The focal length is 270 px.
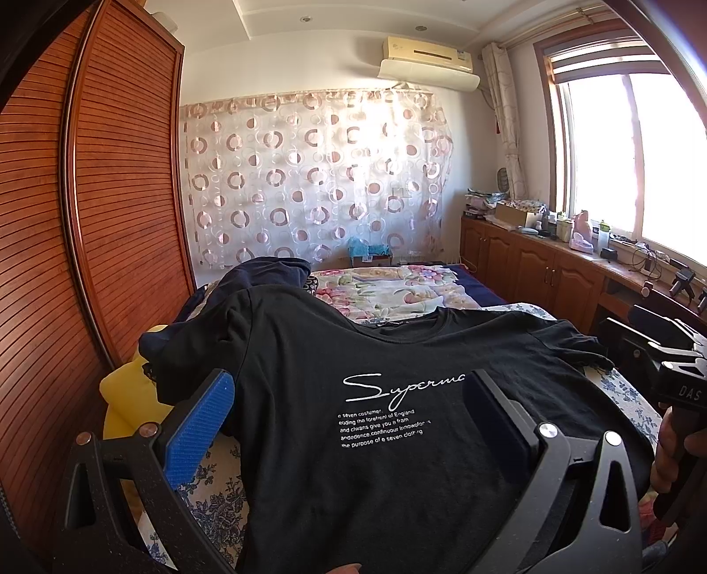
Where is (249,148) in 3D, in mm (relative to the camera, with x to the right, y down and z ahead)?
(-755, -1161, 1793)

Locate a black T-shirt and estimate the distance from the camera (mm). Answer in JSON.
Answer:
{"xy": [398, 464], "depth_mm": 220}

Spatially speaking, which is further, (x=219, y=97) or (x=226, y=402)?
(x=219, y=97)

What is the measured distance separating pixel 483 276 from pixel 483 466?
6.842 ft

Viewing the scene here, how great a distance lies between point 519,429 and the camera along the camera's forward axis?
0.063 metres

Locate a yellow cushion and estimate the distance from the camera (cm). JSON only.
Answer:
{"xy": [128, 389], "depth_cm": 35.5}

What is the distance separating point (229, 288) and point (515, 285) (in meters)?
1.825

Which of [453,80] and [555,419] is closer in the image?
[555,419]

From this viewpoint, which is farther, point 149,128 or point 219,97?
point 219,97

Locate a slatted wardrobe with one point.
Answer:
(89, 247)

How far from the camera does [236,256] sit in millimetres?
2119

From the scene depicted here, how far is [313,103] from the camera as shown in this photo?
5.633ft

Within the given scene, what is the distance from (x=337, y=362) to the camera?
1.094ft

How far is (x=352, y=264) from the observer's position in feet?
6.872

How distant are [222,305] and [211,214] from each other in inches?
79.56

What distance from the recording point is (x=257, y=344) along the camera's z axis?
271mm

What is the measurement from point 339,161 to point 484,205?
1209 millimetres

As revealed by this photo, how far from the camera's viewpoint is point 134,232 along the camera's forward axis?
718 mm

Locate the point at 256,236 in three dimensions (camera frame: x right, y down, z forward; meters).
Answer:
(-0.727, -0.491, 2.080)

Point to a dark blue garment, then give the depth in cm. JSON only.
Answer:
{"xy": [265, 274], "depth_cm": 41.7}

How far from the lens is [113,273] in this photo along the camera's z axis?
1.986 ft
